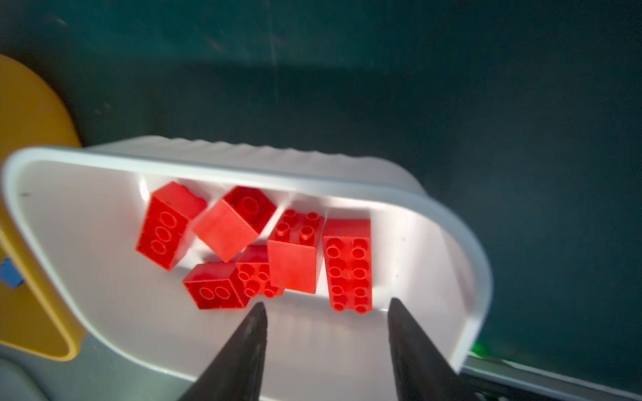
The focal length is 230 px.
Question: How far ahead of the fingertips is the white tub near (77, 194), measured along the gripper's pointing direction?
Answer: 6 cm

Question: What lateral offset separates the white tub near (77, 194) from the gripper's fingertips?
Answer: left: 15 cm

